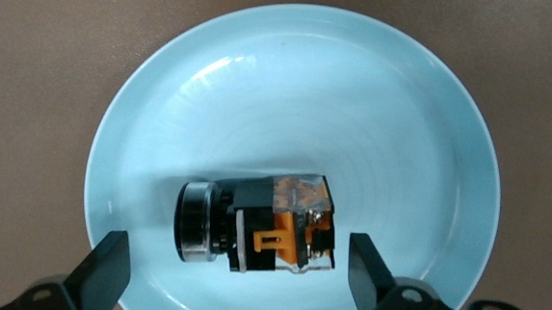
the light blue plate at pixel column 275, row 89 forward distance from tips along the gripper's axis: 0.4 inches
TCP correction for the light blue plate at pixel column 275, row 89: right: 0.6 inches, then up: 2.8 inches
